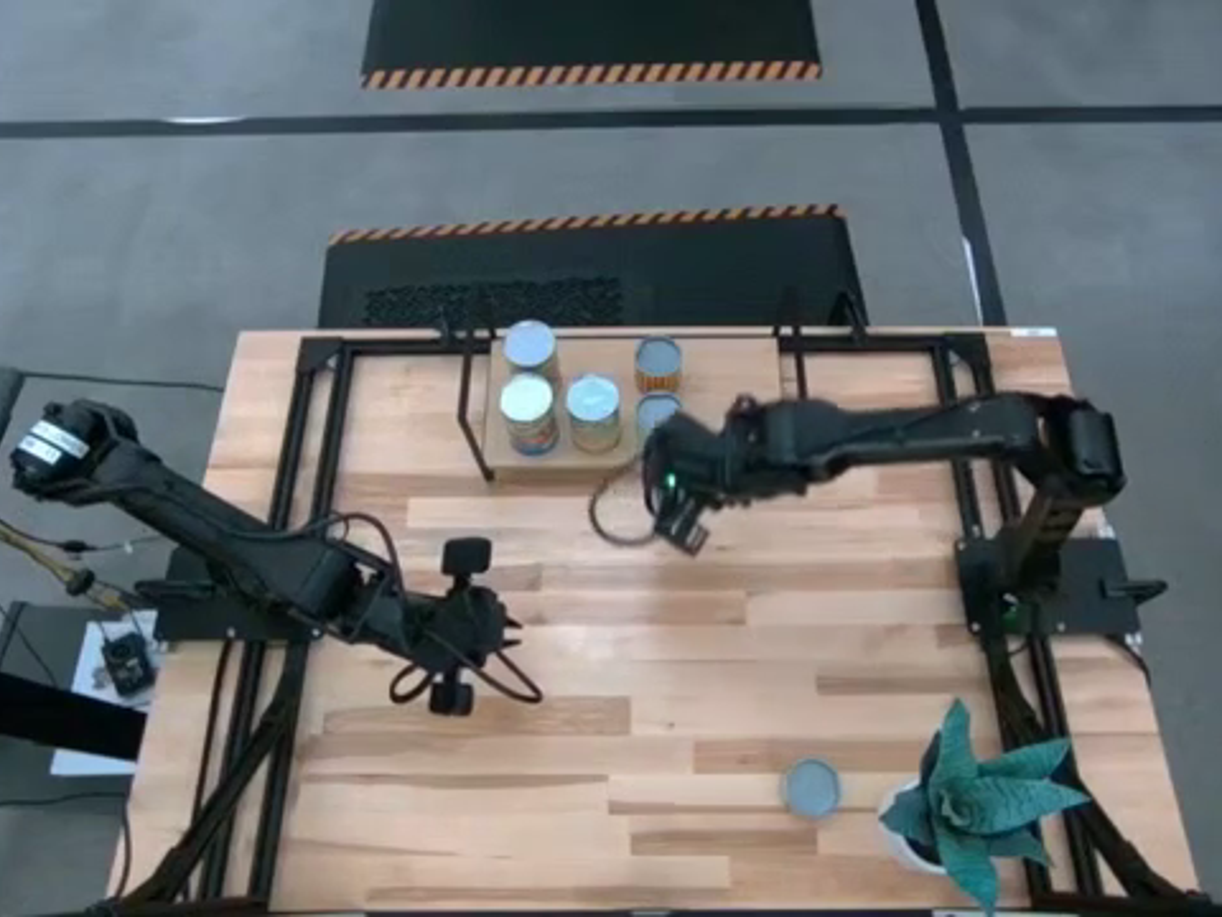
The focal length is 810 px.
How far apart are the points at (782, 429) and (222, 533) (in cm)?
49.4
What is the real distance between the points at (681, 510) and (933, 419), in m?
0.28
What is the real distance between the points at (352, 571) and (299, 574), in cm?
4.6
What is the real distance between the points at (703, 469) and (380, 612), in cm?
31.8
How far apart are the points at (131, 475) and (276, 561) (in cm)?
13.5
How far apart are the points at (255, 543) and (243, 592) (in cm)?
19.7
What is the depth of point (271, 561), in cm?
71.5
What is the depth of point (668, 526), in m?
0.85
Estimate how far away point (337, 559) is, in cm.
73.6
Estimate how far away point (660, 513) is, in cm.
85.8
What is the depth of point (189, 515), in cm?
69.1
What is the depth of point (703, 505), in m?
0.87
